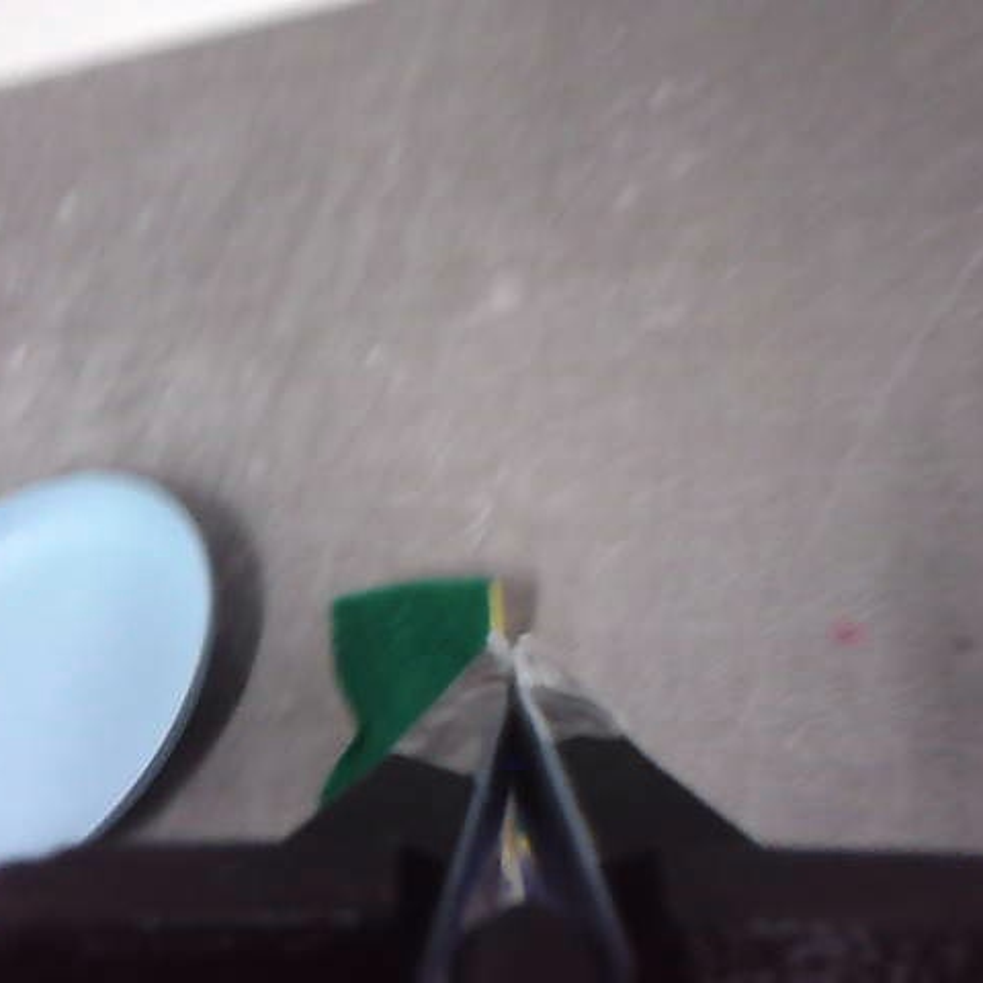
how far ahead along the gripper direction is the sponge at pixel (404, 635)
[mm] approximately 188 millimetres
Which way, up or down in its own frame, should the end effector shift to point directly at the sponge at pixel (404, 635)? down
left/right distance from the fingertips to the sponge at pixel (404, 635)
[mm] left 41 millimetres
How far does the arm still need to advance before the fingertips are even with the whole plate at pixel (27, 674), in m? approximately 0.255 metres
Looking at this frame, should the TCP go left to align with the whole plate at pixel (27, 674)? yes
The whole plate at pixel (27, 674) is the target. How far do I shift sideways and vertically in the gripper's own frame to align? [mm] left 225 millimetres and down 164 millimetres
